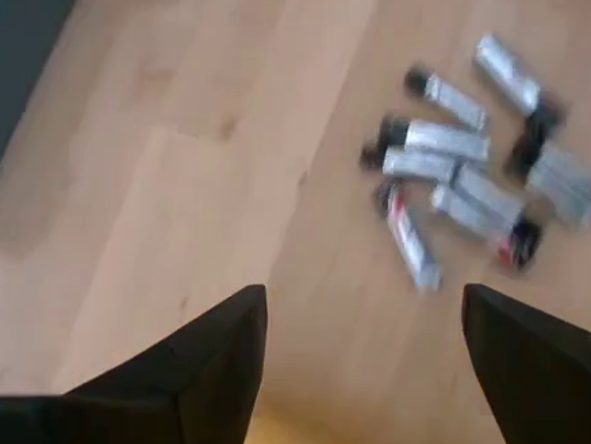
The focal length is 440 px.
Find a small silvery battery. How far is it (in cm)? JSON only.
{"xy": [423, 136], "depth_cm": 19.4}
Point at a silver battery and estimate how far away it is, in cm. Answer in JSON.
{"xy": [501, 64], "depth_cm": 19.3}
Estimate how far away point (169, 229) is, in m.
0.224
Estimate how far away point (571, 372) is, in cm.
6.7
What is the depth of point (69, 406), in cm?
3.7
